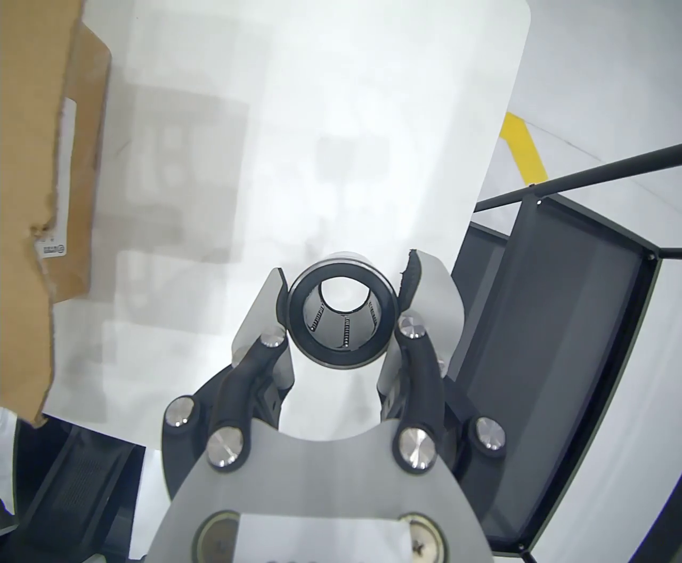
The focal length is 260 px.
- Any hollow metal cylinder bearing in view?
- yes
